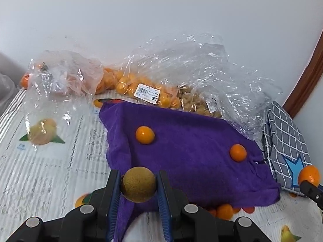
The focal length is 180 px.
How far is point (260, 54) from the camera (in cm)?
45.7
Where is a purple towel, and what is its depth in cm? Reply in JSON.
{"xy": [187, 149], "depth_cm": 35.4}
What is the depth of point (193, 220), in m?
0.068
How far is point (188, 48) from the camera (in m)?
0.437
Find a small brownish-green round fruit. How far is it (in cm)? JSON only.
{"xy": [138, 184], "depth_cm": 10.6}
